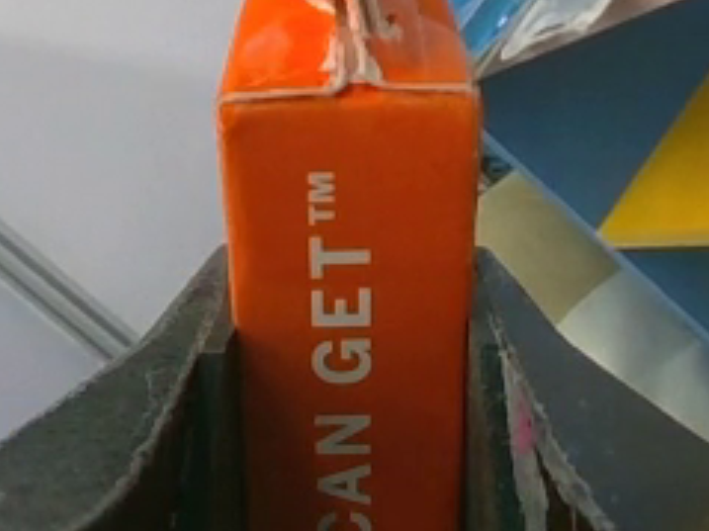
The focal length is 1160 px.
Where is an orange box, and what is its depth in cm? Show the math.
Pixel: (348, 96)
Endpoints: (232, 264), (470, 264)
Apparent size = 470 − 232 = 238 px
Actual size ≈ 2.3 cm
Depth = focal length × actual size / apparent size = 1160 × 2.3 / 238 = 11.2 cm
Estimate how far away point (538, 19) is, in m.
0.485
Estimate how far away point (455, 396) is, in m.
0.117
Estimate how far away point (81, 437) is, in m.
0.087
